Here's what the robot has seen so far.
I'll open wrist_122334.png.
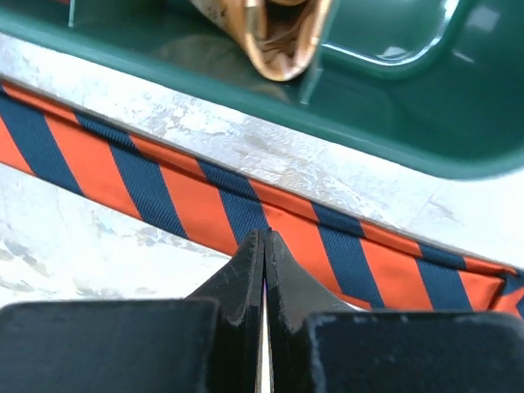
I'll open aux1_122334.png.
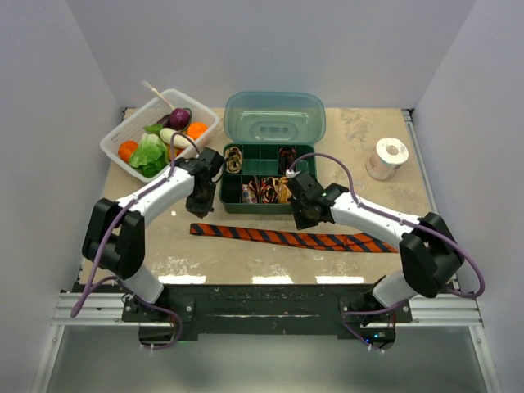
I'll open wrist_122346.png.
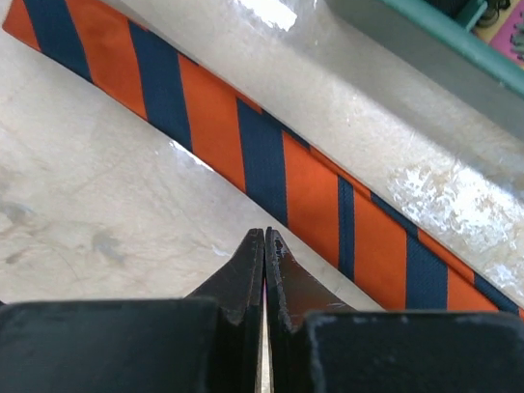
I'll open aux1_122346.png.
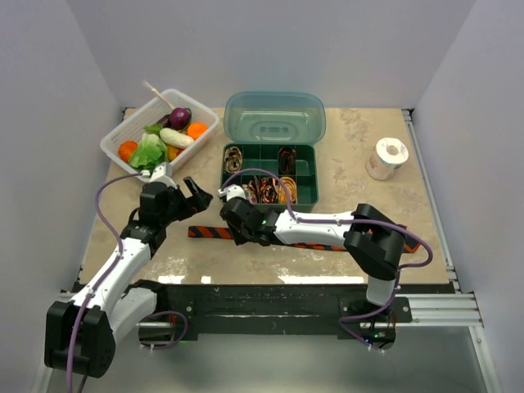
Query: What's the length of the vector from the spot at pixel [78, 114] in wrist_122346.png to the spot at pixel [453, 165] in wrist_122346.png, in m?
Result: ~0.185 meters
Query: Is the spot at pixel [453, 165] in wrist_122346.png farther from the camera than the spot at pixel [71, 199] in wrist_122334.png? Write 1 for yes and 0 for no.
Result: 0
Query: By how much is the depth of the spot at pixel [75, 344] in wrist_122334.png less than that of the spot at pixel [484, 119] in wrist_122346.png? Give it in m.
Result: 0.133 meters
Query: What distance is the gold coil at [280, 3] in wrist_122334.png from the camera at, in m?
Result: ~0.117 meters
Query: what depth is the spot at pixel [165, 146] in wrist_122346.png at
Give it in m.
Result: ~0.190 meters
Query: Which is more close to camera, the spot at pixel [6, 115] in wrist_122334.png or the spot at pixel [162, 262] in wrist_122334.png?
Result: The spot at pixel [6, 115] in wrist_122334.png
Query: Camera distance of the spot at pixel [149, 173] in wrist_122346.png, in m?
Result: ~0.194 meters
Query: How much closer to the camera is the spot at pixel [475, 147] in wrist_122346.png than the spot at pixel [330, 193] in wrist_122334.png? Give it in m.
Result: 0.025 meters
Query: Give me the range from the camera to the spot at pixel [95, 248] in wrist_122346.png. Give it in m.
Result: ~0.208 meters
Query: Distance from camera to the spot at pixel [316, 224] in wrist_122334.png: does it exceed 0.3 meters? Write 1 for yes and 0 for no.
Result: 0
